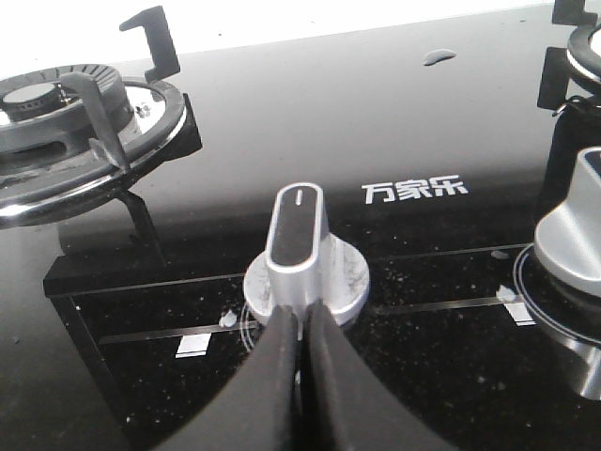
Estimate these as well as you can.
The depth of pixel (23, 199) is 10 inches.
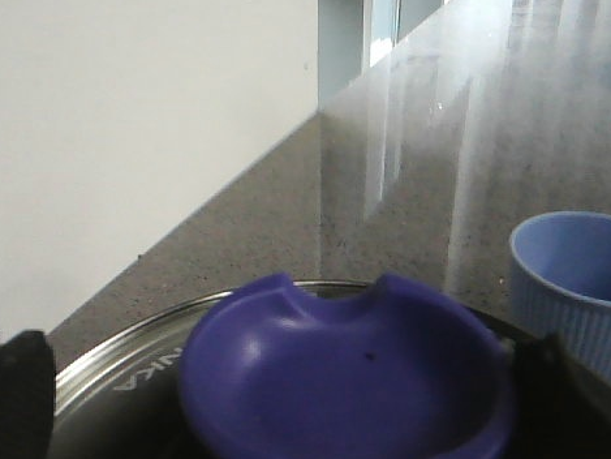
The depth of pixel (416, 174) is 25 inches.
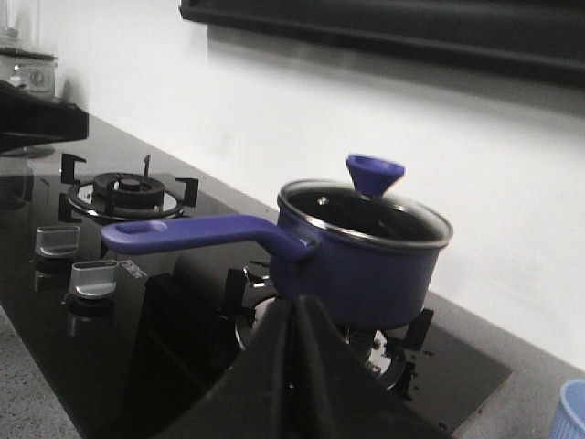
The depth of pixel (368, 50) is 25 inches.
